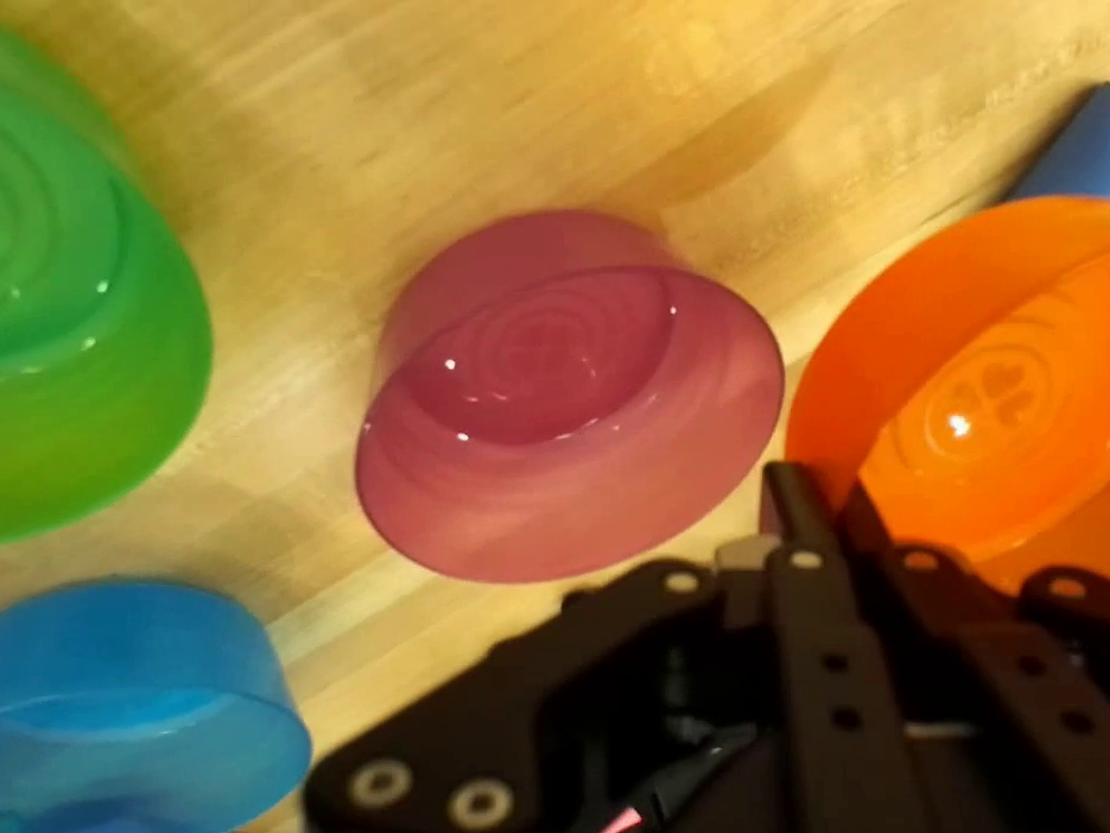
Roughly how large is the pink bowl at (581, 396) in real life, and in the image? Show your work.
Real size ≈ 11.4 cm
Edge pixels: (439, 571), (669, 252)
Size in the image = √((669 - 439)² + (571 - 252)²) = 393 px
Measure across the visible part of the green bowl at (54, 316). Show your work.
Real size ≈ 9.7 cm
Edge pixels: (55, 68), (55, 525)
Size in the image = 525 - 68 = 457 px
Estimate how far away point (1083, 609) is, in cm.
11.4
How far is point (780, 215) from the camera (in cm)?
26.3
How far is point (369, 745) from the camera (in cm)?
8.8
